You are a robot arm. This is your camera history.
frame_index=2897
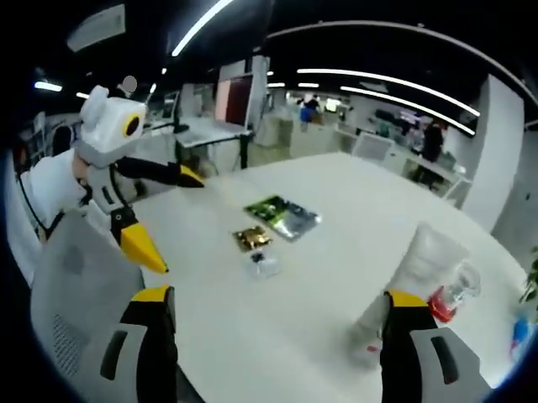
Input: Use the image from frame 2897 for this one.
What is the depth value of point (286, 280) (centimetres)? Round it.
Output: 28 centimeters
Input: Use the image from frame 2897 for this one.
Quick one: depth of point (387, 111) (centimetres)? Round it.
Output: 308 centimeters
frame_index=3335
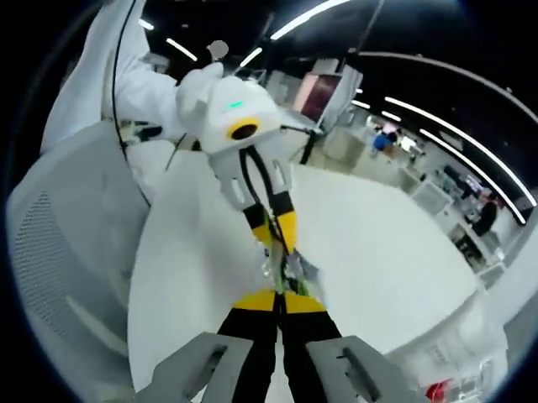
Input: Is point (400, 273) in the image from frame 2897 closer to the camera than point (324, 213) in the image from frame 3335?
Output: yes
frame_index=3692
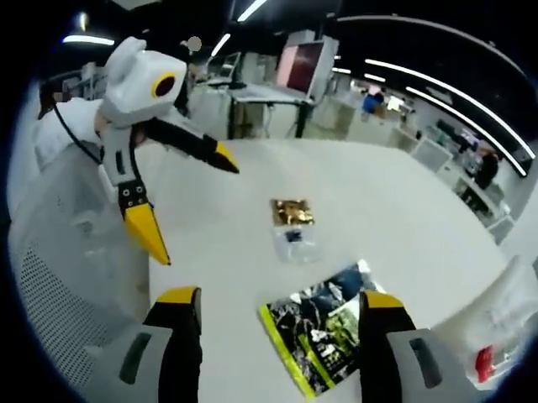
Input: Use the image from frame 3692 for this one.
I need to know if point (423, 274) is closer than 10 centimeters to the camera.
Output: no
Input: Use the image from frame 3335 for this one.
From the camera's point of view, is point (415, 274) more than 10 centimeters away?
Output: yes
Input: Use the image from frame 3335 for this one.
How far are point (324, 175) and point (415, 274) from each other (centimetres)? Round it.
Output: 45 centimeters
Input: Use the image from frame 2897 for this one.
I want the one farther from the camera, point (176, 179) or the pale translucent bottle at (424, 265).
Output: point (176, 179)
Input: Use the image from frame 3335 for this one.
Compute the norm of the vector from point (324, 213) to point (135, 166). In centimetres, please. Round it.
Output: 79 centimeters
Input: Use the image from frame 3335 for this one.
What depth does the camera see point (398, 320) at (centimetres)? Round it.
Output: 21 centimeters
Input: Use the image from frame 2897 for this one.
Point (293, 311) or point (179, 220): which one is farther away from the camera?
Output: point (179, 220)
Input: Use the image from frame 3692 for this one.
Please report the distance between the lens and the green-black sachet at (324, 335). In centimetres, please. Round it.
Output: 15 centimeters
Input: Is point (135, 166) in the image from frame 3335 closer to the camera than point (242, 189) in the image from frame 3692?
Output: no
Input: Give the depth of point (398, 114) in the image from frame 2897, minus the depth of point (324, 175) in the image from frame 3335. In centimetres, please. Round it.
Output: 234 centimeters
